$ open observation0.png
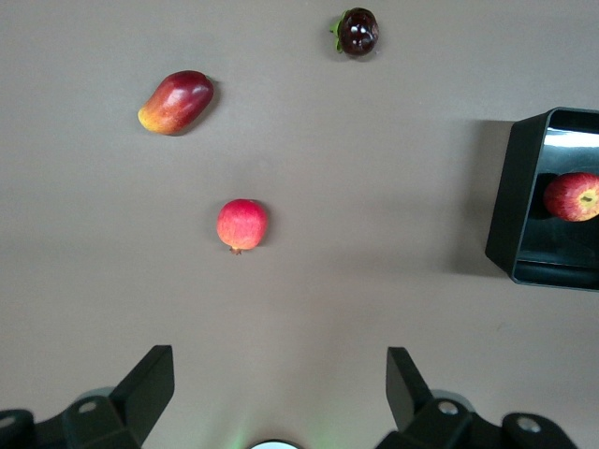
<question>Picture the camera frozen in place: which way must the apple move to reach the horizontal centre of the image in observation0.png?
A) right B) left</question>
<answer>B</answer>
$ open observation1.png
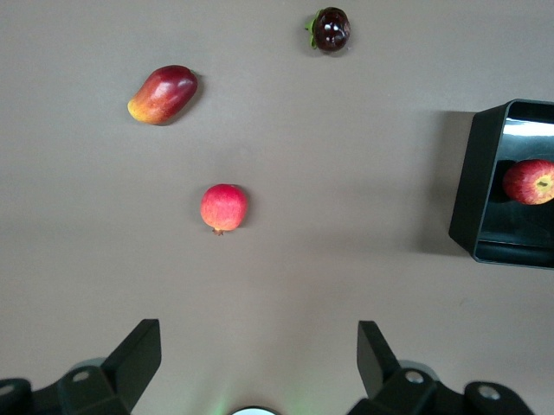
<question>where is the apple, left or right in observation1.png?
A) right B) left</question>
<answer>A</answer>
